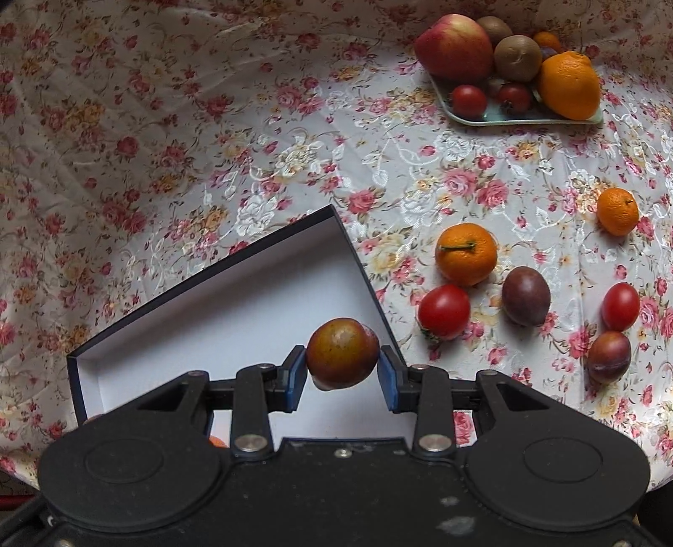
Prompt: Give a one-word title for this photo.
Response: Fruit

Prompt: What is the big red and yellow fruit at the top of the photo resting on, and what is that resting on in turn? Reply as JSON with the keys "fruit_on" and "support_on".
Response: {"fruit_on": "small tray", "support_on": "patterned cloth"}

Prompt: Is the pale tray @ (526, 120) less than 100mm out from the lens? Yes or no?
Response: no

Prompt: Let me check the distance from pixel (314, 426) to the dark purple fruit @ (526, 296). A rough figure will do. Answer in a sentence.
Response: It's about 163mm.

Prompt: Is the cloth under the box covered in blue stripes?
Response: No, the cloth has a floral pattern with pink and red flowers on a pale background.

